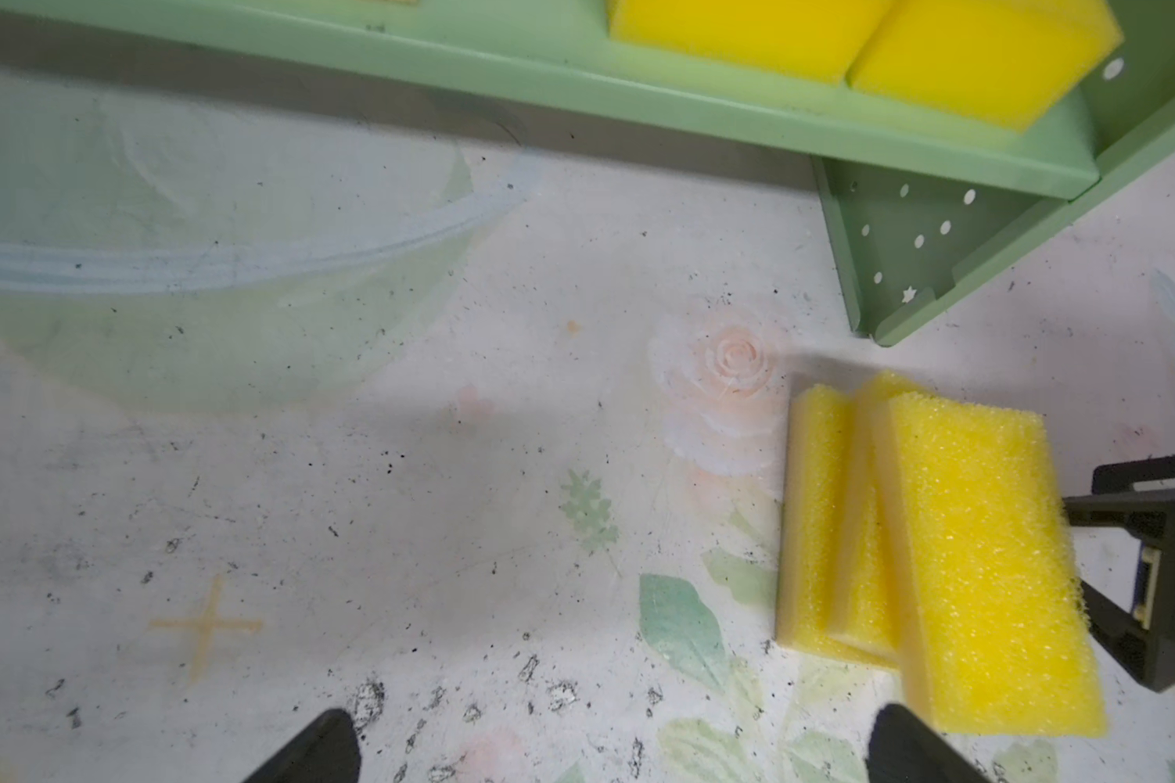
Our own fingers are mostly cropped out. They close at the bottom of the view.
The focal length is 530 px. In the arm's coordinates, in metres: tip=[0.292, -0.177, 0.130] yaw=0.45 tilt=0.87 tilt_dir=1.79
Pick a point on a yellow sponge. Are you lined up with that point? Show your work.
Yellow sponge: at (998, 658)
Going straight down, the gripper lands at: (530, 702)
Gap right in the image ≈ 0.158 m
Gap up in the image ≈ 0.012 m
Image right, in the arm's axes = (cos(yaw), sin(yaw)) = (cos(0.45), sin(0.45)) = (0.900, 0.435)
Image up, in the arm's axes = (-sin(yaw), cos(yaw)) = (-0.435, 0.900)
Move = gap right * image right + gap up * image up = 0.158 * (0.900, 0.435) + 0.012 * (-0.435, 0.900) = (0.137, 0.080) m
Goal = tip + move = (0.292, -0.177) + (0.137, 0.080) = (0.429, -0.097) m
Distance to move = sqrt(0.137^2 + 0.080^2) = 0.159 m
Lined up (within 0.02 m)? 0.159 >= 0.02, so no
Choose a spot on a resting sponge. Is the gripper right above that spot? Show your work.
Resting sponge: at (863, 612)
Going straight down, the gripper lands at: (530, 702)
Gap right in the image ≈ 0.122 m
Gap up in the image ≈ 0.029 m
Image right, in the arm's axes = (cos(yaw), sin(yaw)) = (cos(0.45), sin(0.45)) = (0.900, 0.435)
Image up, in the arm's axes = (-sin(yaw), cos(yaw)) = (-0.435, 0.900)
Move = gap right * image right + gap up * image up = 0.122 * (0.900, 0.435) + 0.029 * (-0.435, 0.900) = (0.097, 0.079) m
Goal = tip + move = (0.292, -0.177) + (0.097, 0.079) = (0.389, -0.098) m
Distance to move = sqrt(0.097^2 + 0.079^2) = 0.125 m
Lined up (within 0.02 m)? 0.125 >= 0.02, so no
